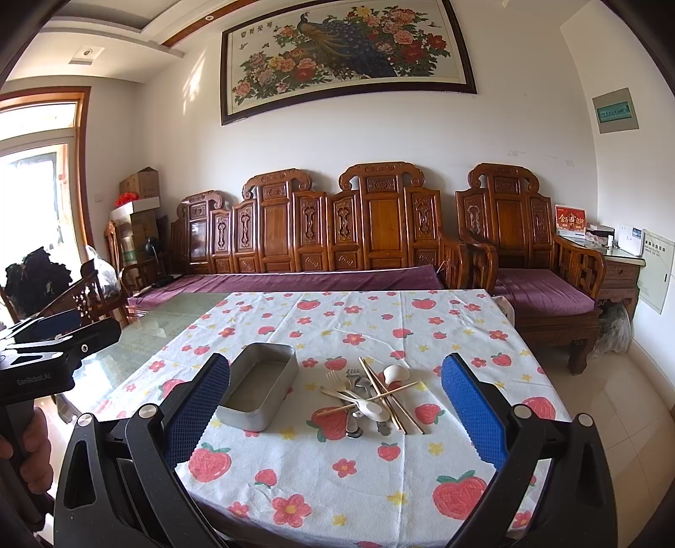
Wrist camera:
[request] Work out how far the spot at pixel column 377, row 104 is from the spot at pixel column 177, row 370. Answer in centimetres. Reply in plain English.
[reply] The vector from the spot at pixel column 377, row 104 to the spot at pixel column 177, row 370 has a length of 173cm.
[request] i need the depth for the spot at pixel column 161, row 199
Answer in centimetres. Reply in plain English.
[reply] Seen from the camera, the spot at pixel column 161, row 199 lies at a depth of 192cm.
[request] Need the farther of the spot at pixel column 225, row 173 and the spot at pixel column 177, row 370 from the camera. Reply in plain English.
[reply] Of the spot at pixel column 225, row 173 and the spot at pixel column 177, row 370, the one with the larger depth is the spot at pixel column 225, row 173.
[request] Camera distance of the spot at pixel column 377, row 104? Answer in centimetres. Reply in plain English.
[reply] The depth at the spot at pixel column 377, row 104 is 136cm.
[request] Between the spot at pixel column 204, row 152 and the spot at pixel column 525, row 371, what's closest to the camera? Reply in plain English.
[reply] Of the spot at pixel column 204, row 152 and the spot at pixel column 525, row 371, the shallower in depth is the spot at pixel column 525, row 371.
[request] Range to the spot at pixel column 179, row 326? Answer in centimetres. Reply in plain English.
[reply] The spot at pixel column 179, row 326 has a depth from the camera of 80cm.
